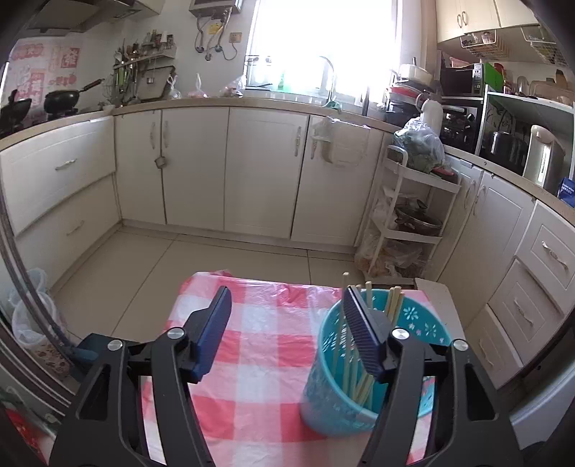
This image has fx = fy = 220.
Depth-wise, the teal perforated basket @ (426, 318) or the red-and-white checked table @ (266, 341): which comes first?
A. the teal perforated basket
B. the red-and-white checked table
A.
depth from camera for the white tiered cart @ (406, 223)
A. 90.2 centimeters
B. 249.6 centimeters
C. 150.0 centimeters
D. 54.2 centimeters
A.
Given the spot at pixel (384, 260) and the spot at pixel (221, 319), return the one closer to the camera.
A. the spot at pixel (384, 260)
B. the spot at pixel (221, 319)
B.
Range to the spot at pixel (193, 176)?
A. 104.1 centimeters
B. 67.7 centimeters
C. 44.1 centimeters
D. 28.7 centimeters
A.
